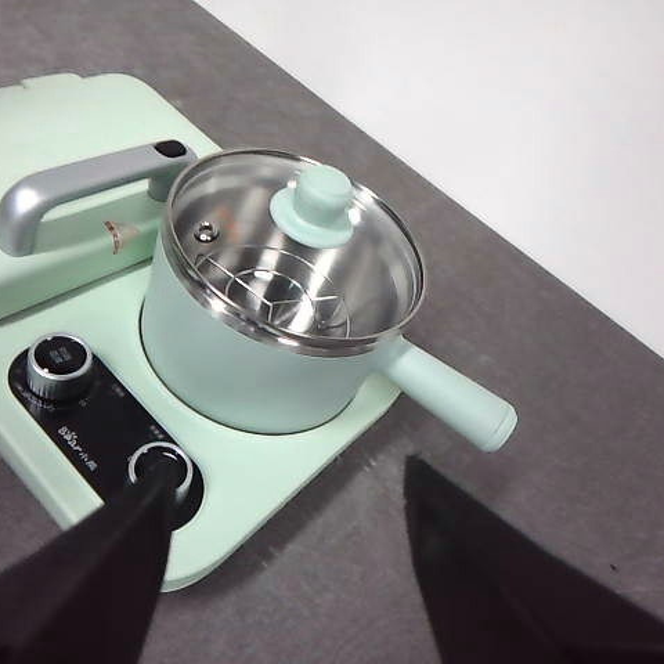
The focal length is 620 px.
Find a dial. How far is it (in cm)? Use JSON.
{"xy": [61, 358], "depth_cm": 33.6}
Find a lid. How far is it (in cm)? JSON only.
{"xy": [292, 282], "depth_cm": 40.4}
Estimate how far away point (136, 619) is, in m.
0.099
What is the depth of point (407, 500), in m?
0.118
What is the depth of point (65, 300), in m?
0.384
